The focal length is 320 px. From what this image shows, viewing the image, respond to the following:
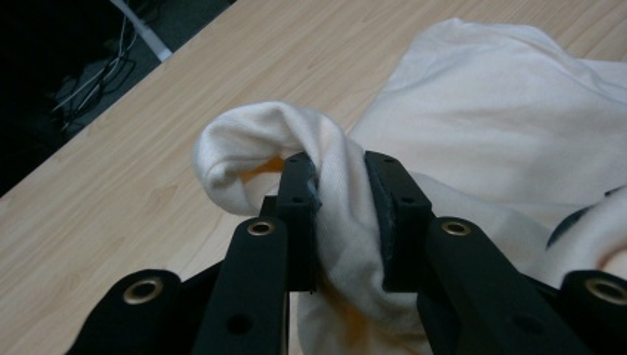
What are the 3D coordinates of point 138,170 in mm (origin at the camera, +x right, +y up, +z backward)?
(-183, 6, -336)

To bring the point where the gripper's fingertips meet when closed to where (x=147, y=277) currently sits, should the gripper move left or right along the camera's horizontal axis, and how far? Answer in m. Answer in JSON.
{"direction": "left", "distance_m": 0.043}

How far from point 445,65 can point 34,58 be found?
188.4 centimetres

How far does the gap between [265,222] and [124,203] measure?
303 mm

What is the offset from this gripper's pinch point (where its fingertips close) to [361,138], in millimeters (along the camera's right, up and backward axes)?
(28, 37, -138)

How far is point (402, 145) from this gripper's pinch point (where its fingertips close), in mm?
140

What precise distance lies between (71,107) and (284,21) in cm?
159.5

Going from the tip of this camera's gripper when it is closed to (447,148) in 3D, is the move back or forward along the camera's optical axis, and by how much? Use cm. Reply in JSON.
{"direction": "forward", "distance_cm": 11.6}

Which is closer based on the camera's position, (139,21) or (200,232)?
(200,232)

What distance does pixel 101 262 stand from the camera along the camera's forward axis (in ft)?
0.97

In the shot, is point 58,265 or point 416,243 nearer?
point 416,243

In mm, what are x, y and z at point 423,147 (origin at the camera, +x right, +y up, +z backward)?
(81, 22, -233)

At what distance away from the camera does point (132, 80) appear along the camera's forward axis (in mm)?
1457

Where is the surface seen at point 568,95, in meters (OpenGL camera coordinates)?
(0.174, 0.055, -0.216)

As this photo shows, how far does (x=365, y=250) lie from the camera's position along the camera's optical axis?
0.09 meters

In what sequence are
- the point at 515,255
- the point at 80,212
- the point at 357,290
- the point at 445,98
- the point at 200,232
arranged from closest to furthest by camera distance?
the point at 357,290 < the point at 515,255 < the point at 445,98 < the point at 200,232 < the point at 80,212

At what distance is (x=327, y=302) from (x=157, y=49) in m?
1.67

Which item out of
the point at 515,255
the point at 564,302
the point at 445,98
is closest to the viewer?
the point at 564,302

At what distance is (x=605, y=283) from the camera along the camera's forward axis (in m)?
0.06

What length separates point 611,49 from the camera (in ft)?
0.78

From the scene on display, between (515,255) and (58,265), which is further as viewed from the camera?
(58,265)

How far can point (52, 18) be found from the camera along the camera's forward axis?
56.19 inches

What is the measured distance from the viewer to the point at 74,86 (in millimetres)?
1584

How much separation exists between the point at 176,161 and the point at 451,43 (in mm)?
277

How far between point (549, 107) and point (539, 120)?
0.038ft

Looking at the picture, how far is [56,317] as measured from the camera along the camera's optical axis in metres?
0.28

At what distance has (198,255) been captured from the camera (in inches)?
10.44
